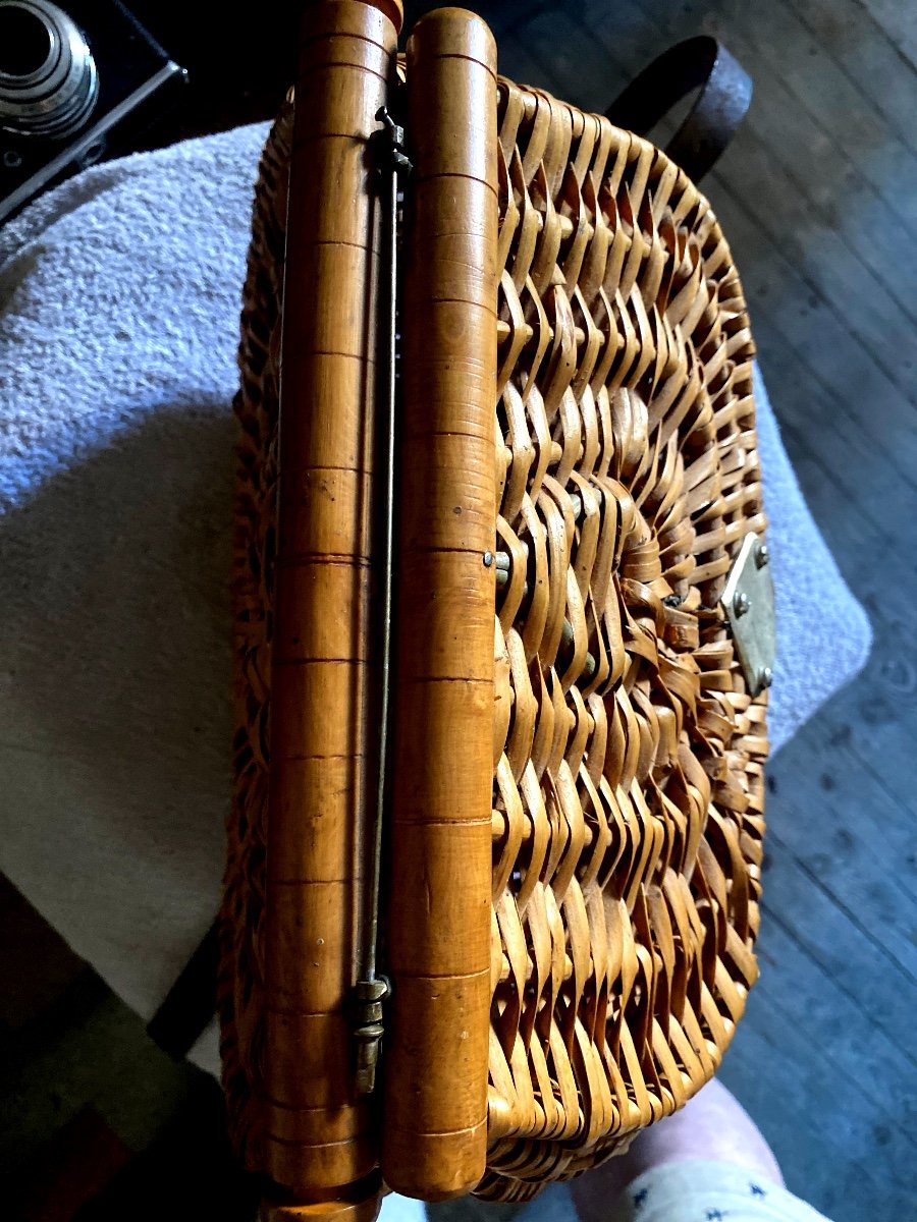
Query: Depth reading at the brown leather handle at (704, 111)? Report lengths in m. Format: JSON
Result: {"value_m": 0.404}
Query: From the camera, how far is the point at (424, 300)? Report lengths in m. Format: JSON
Result: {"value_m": 0.262}
Query: How far does the metal clasp at (389, 407) lie from the point of view of this shot? Report lengths in m. Format: JSON
Result: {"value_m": 0.258}
